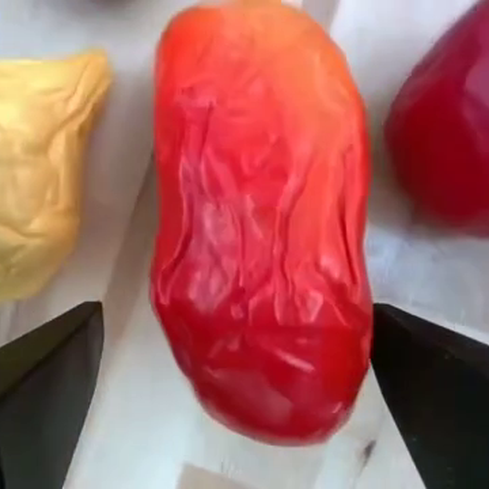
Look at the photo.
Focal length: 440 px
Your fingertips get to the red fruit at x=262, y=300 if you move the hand 0.00 metres right, 0.01 metres up and 0.02 metres back.
